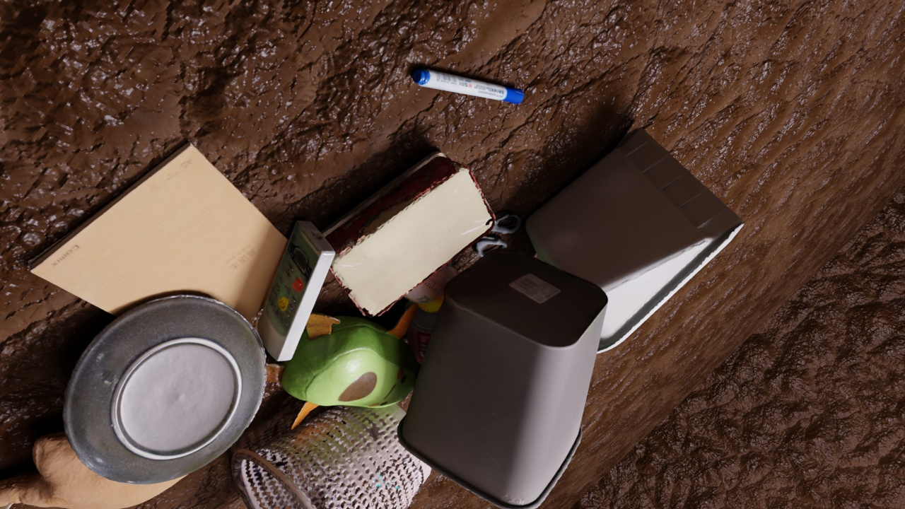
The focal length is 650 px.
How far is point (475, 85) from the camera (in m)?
0.621
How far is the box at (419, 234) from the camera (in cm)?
64.8
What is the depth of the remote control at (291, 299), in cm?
62.5
